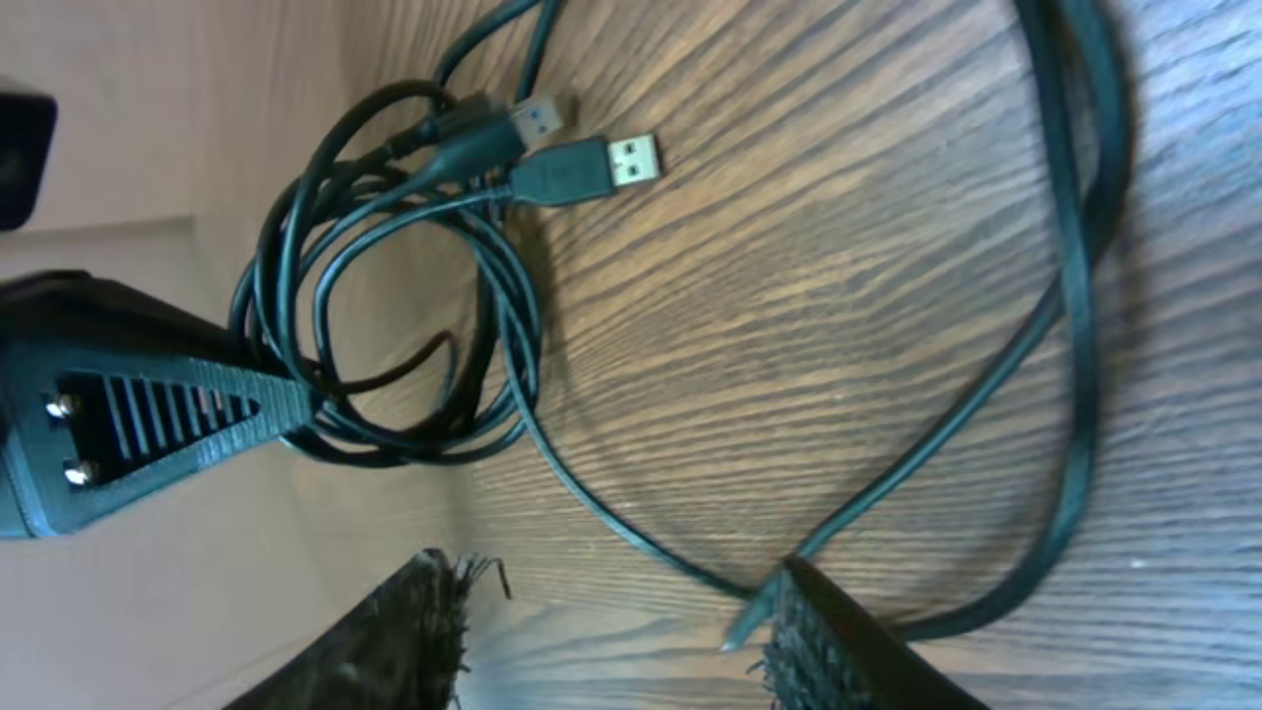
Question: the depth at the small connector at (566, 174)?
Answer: I'd estimate 18.7 centimeters.

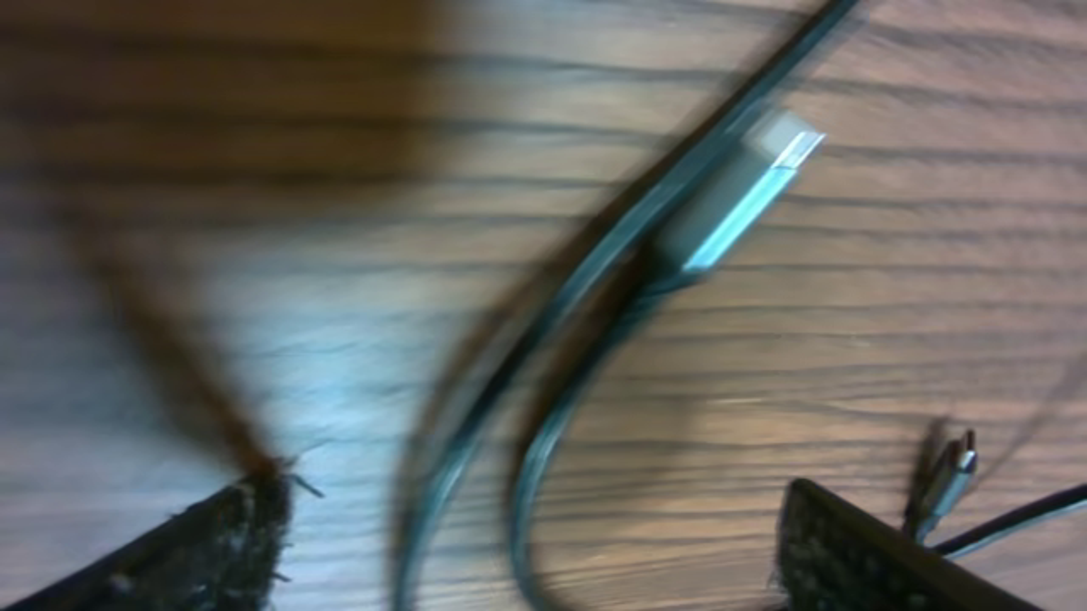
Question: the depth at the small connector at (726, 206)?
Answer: I'd estimate 8.8 centimeters.

